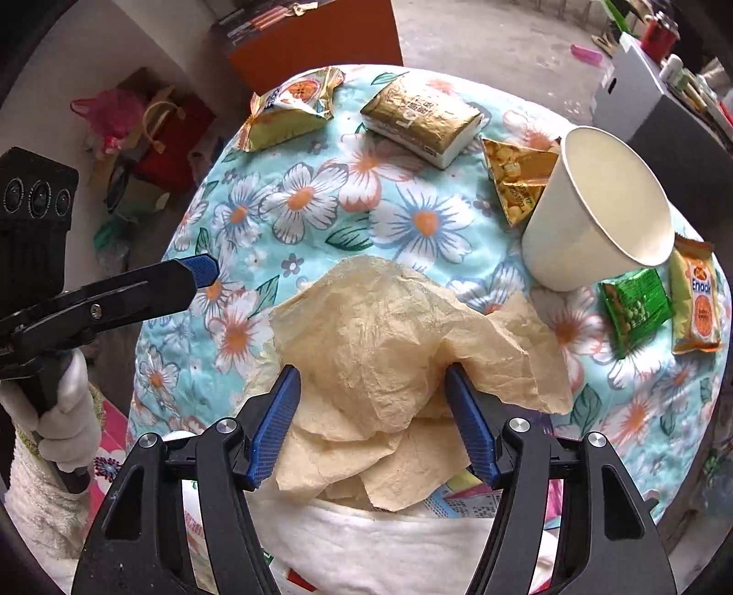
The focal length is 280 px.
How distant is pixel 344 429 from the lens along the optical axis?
100 millimetres

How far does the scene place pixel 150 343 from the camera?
196mm

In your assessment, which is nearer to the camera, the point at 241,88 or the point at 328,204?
the point at 328,204

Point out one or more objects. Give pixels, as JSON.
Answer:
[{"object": "smooth white paper cup", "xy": [596, 211]}]

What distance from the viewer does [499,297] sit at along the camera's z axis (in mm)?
143

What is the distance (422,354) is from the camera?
95 mm

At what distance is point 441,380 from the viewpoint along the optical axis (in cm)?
10.1

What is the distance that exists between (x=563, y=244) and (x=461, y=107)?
0.112 m

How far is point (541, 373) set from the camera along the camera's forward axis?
0.381ft

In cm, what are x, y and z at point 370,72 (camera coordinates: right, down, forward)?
(-0.5, -19.6, 18.1)

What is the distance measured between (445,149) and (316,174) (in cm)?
8.5

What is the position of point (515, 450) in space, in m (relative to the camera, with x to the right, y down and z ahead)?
(0.038, 0.040, 0.062)

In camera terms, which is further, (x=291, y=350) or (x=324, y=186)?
(x=324, y=186)

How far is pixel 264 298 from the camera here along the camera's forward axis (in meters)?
0.171

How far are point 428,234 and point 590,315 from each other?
108mm

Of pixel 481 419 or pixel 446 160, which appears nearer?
pixel 481 419

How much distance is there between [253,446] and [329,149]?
18.2 cm

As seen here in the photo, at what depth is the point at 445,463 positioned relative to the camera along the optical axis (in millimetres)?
103
